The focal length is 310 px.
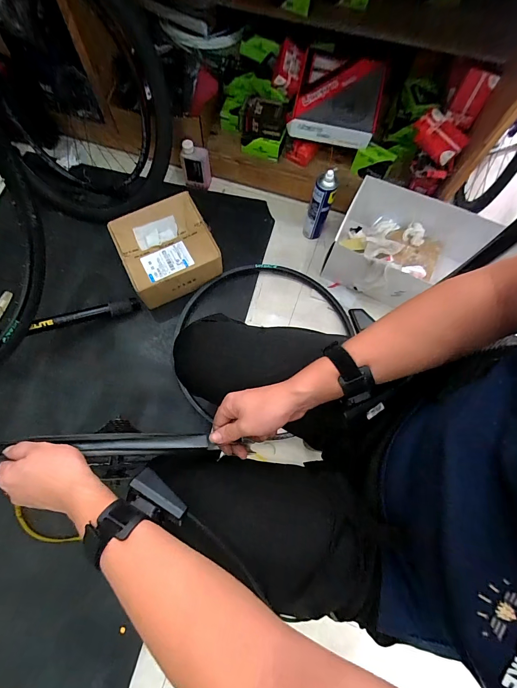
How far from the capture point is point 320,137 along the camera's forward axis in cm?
107.2

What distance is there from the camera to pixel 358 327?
1.072m

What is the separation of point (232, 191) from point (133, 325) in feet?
2.040

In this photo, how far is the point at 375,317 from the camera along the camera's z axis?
3.593ft

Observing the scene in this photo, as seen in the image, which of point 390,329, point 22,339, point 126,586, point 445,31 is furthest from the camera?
point 445,31

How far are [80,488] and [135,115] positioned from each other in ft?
3.584

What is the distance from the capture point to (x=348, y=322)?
104.9cm

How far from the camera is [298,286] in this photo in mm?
1084

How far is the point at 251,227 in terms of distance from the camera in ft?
3.862

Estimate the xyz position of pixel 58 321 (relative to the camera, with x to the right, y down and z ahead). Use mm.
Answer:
(-600, -63, 906)

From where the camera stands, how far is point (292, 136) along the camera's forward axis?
1.072 metres

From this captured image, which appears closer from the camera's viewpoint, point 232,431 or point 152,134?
point 232,431

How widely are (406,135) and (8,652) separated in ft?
6.320

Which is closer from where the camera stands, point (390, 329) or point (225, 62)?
point (390, 329)

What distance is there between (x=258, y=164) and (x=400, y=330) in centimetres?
98.9

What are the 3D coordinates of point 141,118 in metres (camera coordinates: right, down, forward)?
(-0.361, -0.675, 0.994)

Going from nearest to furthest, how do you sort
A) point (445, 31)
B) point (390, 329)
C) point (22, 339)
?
point (390, 329) → point (22, 339) → point (445, 31)

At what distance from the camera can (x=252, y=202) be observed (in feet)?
3.951

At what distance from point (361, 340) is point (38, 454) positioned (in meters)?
0.376

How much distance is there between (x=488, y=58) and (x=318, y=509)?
4.234 feet

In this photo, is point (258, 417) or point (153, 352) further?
point (153, 352)

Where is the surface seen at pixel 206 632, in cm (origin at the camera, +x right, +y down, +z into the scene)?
(-3.8, 20.7, 20.5)

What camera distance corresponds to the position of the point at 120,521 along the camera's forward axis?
27.1cm
